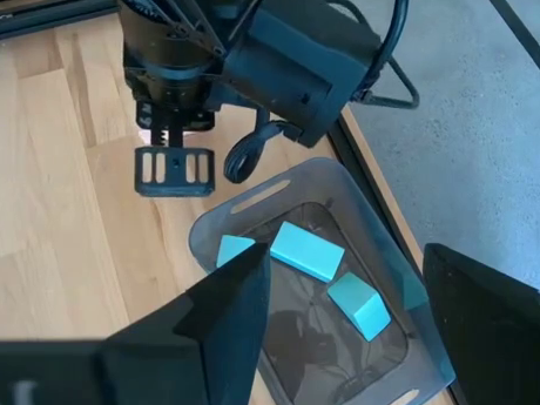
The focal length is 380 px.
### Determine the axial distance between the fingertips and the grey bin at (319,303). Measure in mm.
roughly 206 millimetres

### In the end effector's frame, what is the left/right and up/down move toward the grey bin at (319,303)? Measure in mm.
right by 2 millimetres, down by 164 millimetres

